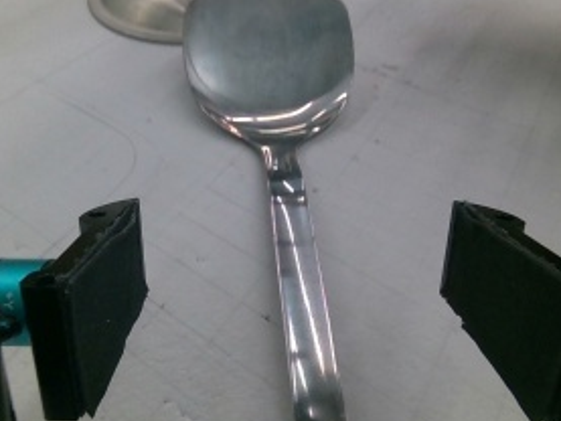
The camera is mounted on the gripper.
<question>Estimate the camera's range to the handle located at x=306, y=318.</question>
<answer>It's 16.4 cm away.</answer>
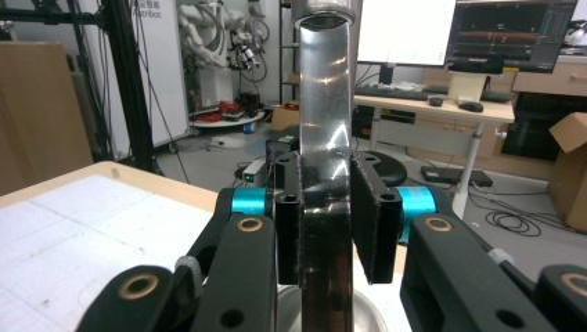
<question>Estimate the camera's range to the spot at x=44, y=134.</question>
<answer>It's 159.5 cm away.</answer>
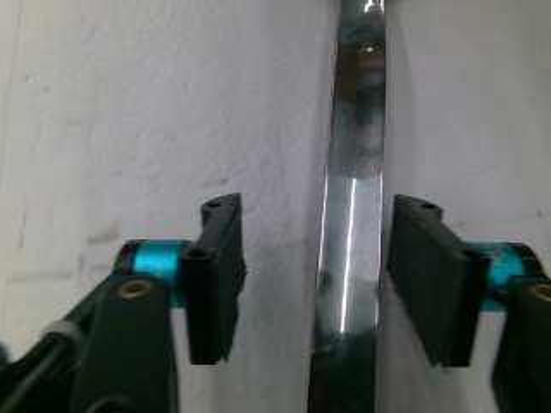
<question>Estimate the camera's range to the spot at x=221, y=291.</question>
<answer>It's 7.6 cm away.</answer>
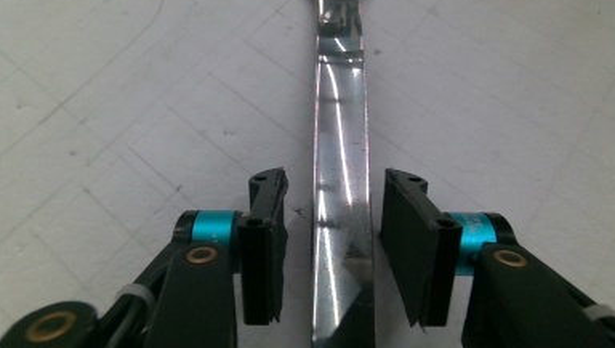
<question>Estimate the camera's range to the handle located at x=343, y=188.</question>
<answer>It's 9.1 cm away.</answer>
